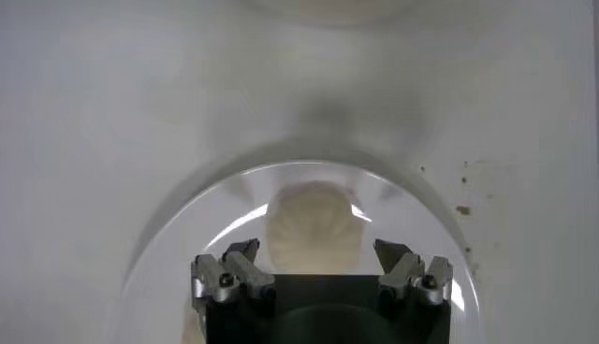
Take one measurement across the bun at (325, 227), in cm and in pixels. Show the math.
Physical size ≈ 8.8 cm
Opposite edges: (266, 227), (364, 227)
Apparent size = 364 − 266 = 98 px
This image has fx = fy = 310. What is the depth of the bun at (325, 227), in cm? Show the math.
Depth = focal length × physical size / apparent size = 310 × 8.8 / 98 = 27.8 cm
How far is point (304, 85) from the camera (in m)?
0.289
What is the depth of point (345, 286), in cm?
15.8
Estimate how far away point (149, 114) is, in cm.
27.4
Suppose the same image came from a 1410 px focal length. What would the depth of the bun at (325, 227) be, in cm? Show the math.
Depth = focal length × physical size / apparent size = 1410 × 8.8 / 98 = 126.6 cm
